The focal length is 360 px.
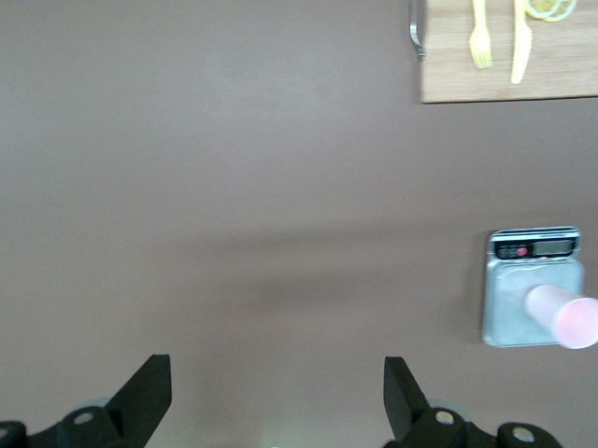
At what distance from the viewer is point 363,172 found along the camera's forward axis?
0.569 m

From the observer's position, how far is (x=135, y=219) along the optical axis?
0.574 metres

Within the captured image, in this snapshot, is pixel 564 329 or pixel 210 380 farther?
pixel 210 380

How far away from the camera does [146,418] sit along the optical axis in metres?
0.128

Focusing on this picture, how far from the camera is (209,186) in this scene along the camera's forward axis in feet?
1.860

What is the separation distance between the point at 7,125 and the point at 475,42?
707mm

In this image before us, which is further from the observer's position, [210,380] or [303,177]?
[210,380]

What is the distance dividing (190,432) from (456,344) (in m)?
0.505

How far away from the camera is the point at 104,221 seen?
57.4cm

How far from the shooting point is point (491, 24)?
52.3 cm

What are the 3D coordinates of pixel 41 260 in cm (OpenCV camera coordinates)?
(-42.4, 5.3, 58.4)

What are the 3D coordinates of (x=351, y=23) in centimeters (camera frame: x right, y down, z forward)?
(7.3, -29.9, 52.5)

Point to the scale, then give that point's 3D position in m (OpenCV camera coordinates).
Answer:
(509,301), at (0.338, 0.119, 0.584)

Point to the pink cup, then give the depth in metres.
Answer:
[565,316], 0.493 metres

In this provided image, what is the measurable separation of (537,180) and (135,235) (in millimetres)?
652

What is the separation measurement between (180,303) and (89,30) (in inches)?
17.09

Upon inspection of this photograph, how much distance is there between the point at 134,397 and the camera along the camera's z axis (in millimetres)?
118

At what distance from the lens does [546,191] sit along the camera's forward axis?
582 mm
